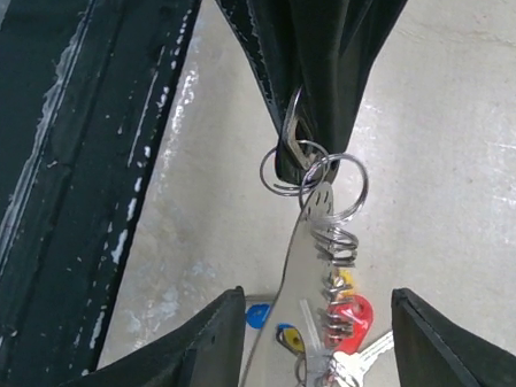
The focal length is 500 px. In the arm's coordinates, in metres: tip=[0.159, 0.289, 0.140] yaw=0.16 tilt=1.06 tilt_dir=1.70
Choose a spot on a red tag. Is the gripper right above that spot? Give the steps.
Red tag: at (361, 310)
Where the gripper would land: (307, 302)
Offset right in the image ≈ 0.029 m
Offset up in the image ≈ -0.005 m
Image right, in the arm's axes = (cos(yaw), sin(yaw)) = (cos(0.16), sin(0.16)) = (0.987, 0.159)
Image up, in the arm's axes = (-sin(yaw), cos(yaw)) = (-0.159, 0.987)
Move = offset right * image right + offset up * image up = 0.029 * (0.987, 0.159) + (-0.005) * (-0.159, 0.987) = (0.029, 0.000) m
New position = tip + move = (0.159, 0.289) + (0.029, 0.000) = (0.188, 0.289) m
Distance to move = sqrt(0.029^2 + 0.000^2) = 0.029 m
Lined up (within 0.02 m)? 0.029 >= 0.02, so no
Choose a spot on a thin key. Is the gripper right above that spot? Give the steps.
Thin key: at (351, 364)
Where the gripper would land: (307, 302)
Offset right in the image ≈ 0.023 m
Offset up in the image ≈ -0.033 m
Image right, in the arm's axes = (cos(yaw), sin(yaw)) = (cos(0.16), sin(0.16)) = (0.987, 0.159)
Image up, in the arm's axes = (-sin(yaw), cos(yaw)) = (-0.159, 0.987)
Move = offset right * image right + offset up * image up = 0.023 * (0.987, 0.159) + (-0.033) * (-0.159, 0.987) = (0.028, -0.029) m
New position = tip + move = (0.159, 0.289) + (0.028, -0.029) = (0.187, 0.260) m
Distance to move = sqrt(0.028^2 + (-0.029)^2) = 0.040 m
Lined up (within 0.02 m)? 0.040 >= 0.02, so no
